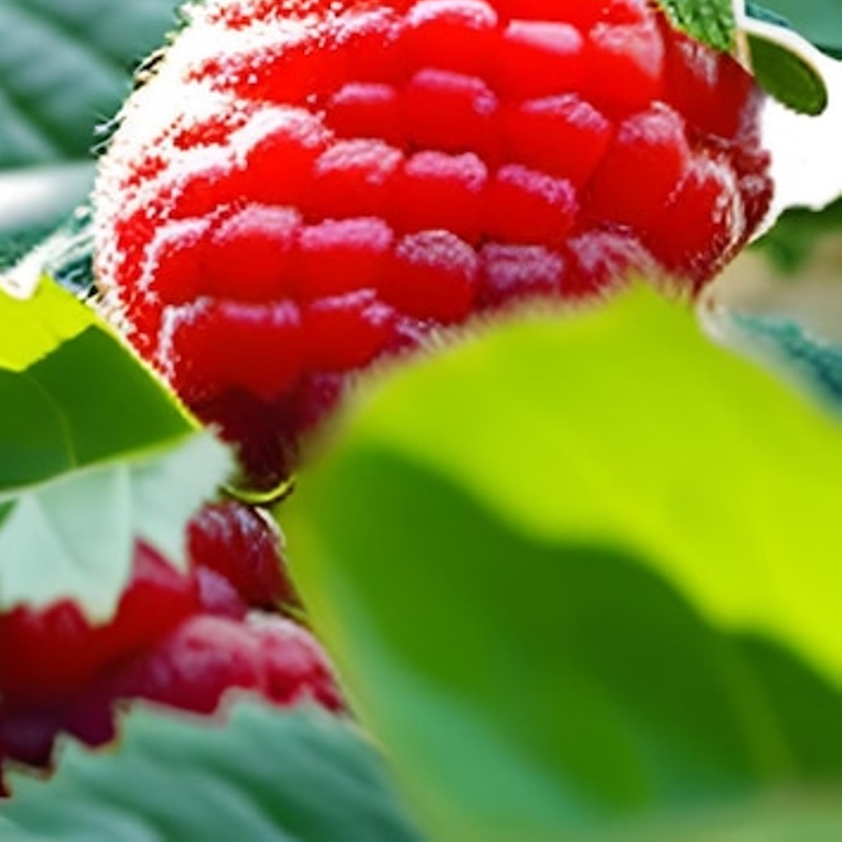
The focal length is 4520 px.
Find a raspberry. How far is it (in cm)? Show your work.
Position in the image: (405, 139)
Opposite edges: (101, 277), (671, 24)
Span in pixels = sqrt((671 - 101)^2 + (277 - 24)^2) = 624 px
Real span: about 1.9 cm
Depth = focal length * real span / span in pixels = 4520 * 1.9 / 624 = 13.8 cm
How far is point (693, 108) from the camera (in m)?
0.14
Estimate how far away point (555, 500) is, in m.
0.10
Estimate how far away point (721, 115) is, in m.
0.14
